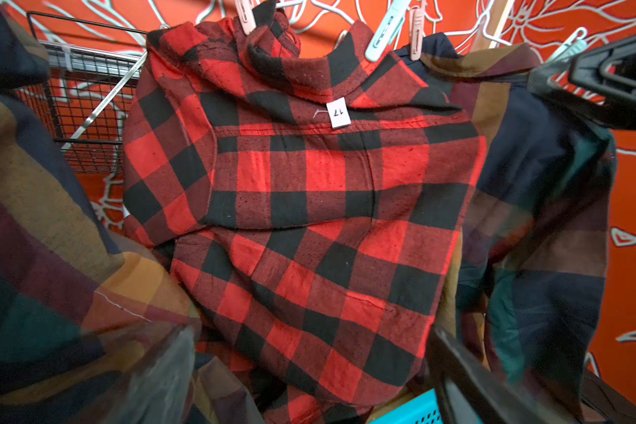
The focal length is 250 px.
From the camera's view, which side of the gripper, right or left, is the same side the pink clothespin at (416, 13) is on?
right
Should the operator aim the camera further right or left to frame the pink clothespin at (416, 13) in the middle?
right
